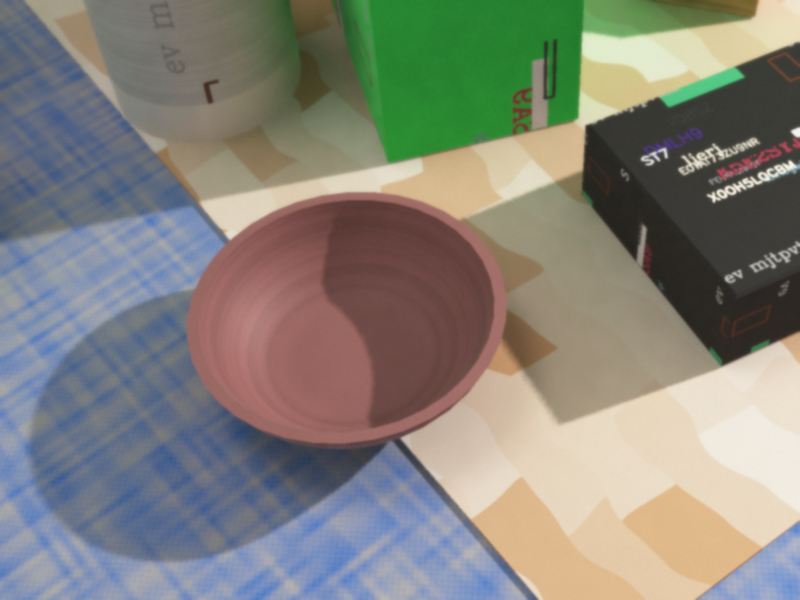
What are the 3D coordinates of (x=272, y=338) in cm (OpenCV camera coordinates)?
(-3.3, 1.0, 32.2)

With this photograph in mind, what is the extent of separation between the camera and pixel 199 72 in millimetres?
358

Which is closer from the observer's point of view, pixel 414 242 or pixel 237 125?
pixel 414 242

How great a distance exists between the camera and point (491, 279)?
305 millimetres

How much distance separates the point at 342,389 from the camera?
31.1 cm

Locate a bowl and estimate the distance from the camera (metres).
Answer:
(347,319), 0.325 metres

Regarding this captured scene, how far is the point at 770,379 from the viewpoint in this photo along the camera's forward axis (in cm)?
30.8

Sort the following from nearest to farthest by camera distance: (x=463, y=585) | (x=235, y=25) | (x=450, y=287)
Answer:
(x=463, y=585) < (x=450, y=287) < (x=235, y=25)

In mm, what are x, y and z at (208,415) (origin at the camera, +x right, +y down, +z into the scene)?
(-49, 30, 316)

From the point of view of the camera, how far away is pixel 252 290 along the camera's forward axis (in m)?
0.32

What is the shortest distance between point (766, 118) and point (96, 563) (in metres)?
0.20

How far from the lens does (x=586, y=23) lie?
0.40m

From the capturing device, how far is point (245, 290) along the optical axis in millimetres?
322

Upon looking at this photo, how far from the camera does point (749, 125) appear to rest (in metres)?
0.33

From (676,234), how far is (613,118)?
0.140 ft

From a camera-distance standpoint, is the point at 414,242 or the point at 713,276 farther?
the point at 414,242

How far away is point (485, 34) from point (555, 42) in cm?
2.2

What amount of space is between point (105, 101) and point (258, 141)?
0.06 metres
